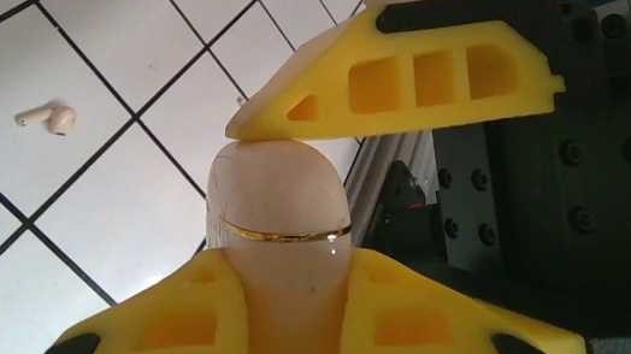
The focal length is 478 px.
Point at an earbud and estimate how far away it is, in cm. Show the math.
Location: (49, 117)
Edge pixels: (26, 110), (74, 123)
Apparent span = sqrt((74 - 26)^2 + (123 - 110)^2) = 50 px
True span: about 2.8 cm
Distance from the camera = focal length * true span / apparent span = 478 * 2.8 / 50 = 26.8 cm
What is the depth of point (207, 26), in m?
0.41
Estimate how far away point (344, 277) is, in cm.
7.9
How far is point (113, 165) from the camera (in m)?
0.31
